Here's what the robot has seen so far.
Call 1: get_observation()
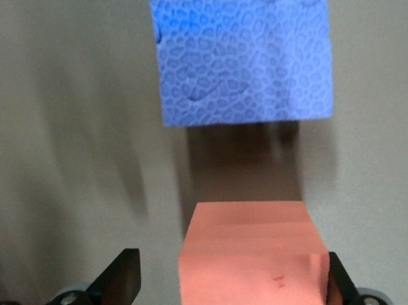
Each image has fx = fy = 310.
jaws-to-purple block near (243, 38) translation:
0.8 centimetres to the right / 10.5 centimetres up / 5.3 centimetres back
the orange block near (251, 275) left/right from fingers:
1.1 centimetres to the right
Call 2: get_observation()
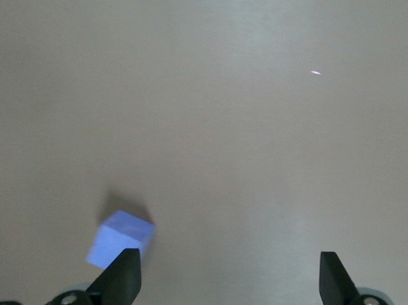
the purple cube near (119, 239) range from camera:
40.7 centimetres
